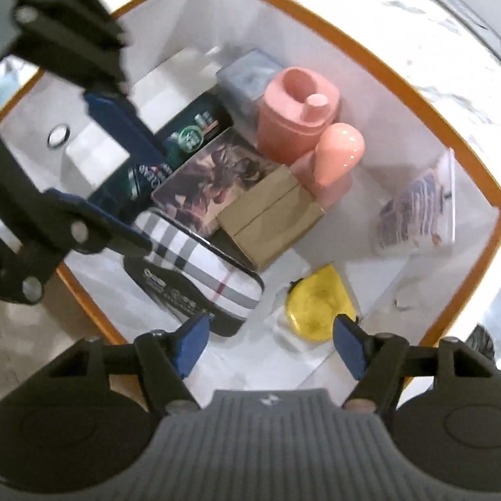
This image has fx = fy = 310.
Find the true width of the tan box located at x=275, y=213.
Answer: 5.8cm.
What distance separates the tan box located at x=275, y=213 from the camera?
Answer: 19.5cm.
